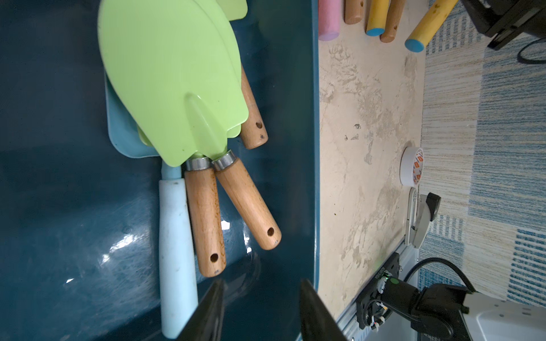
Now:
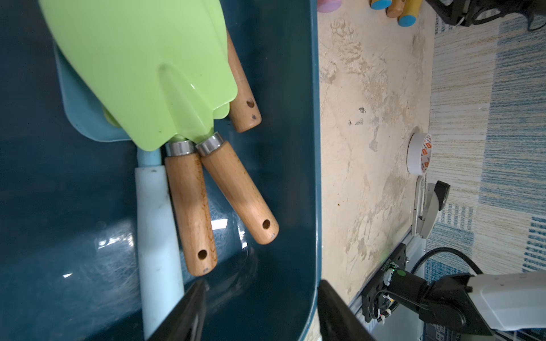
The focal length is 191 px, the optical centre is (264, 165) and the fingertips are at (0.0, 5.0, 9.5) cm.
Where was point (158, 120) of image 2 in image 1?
[182, 140]
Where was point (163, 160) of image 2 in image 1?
[183, 173]
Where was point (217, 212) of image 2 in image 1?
[225, 220]
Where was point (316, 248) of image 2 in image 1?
[315, 255]
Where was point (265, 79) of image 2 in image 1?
[271, 104]
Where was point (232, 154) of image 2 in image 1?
[242, 169]
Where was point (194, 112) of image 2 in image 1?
[212, 133]
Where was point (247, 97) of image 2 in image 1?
[256, 119]
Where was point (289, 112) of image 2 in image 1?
[293, 133]
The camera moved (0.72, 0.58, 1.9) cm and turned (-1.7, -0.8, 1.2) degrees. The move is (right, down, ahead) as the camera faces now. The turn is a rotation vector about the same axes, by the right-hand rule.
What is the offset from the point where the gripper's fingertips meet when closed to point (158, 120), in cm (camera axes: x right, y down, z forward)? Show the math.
In image 1: (182, 140)
Lens distortion: small
Without the rotation = (182, 140) rotated by (1.7, 0.8, -1.2) degrees = (184, 136)
Shift in x = 184 - 158 = 26 px
Pixels from centre = 184 - 264 = -80 px
Depth = (focal length · move right - pixels from centre · move ahead) / shift = (191 · 0.72 - (-80) · 1.9) / 26 = (137.52 - (-152)) / 26 = 289.52 / 26 = 11.1 cm
Right of the camera ≈ -6.1 cm
Down from the camera ≈ -2.4 cm
Offset = (right, down, depth) - fingertips = (-6.1, -2.4, 11.1) - (0.0, 5.0, 9.5) = (-6.1, -7.4, 1.6) cm
Would the fingertips close on that exact spot? no
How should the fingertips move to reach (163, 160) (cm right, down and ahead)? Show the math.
In image 1: (183, 173)
Lens distortion: small
Without the rotation = (183, 173) rotated by (1.7, 0.8, -1.2) degrees = (186, 169)
Shift in x = 186 - 163 = 23 px
Pixels from centre = 186 - 264 = -78 px
Depth = (focal length · move right - pixels from centre · move ahead) / shift = (191 · 0.72 - (-78) · 1.9) / 23 = (137.52 - (-148.2)) / 23 = 285.72 / 23 = 12.4 cm
Right of the camera = (x - centre x) · depth / focal length = (163 - 264) · 12.4 / 191 = -6.6 cm
Down from the camera = (y - centre y) · depth / focal length = (160 - 165) · 12.4 / 191 = -0.3 cm
Offset = (right, down, depth) - fingertips = (-6.6, -0.3, 12.4) - (0.0, 5.0, 9.5) = (-6.6, -5.3, 2.9) cm
Would the fingertips close on that exact spot? no
